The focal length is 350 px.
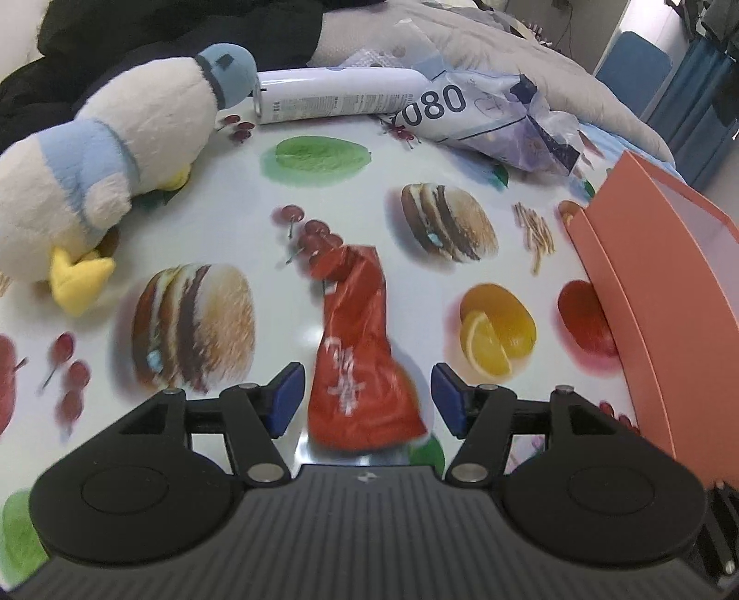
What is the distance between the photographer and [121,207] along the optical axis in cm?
16.7

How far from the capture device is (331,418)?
0.160 meters

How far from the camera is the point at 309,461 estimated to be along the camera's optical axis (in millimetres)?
166

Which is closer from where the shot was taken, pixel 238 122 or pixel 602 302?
pixel 602 302

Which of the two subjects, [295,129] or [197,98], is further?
[295,129]

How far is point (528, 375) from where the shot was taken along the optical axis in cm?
22.4

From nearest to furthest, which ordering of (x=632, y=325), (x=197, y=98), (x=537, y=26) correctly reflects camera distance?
(x=197, y=98)
(x=632, y=325)
(x=537, y=26)

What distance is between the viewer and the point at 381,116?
1.246 feet

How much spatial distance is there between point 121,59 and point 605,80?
1.987m

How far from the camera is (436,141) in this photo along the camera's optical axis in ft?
1.216

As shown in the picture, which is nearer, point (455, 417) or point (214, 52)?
point (455, 417)

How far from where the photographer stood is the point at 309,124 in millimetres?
346

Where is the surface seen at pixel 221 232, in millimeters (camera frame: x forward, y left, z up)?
(243, 112, 43)

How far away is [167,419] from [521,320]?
0.247m

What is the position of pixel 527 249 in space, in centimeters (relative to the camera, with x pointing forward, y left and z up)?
(30.0, -14.9, 3.7)

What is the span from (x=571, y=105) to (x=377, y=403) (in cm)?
70.7

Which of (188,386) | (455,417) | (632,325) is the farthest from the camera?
(632,325)

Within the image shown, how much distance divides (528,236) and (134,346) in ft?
1.130

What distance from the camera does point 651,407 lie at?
198 mm

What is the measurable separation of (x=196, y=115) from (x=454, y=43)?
1.530 feet

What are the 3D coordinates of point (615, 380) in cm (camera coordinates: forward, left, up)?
(23.4, -21.3, -7.8)

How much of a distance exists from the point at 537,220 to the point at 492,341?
6.75 inches

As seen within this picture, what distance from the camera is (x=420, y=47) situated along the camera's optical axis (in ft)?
1.296
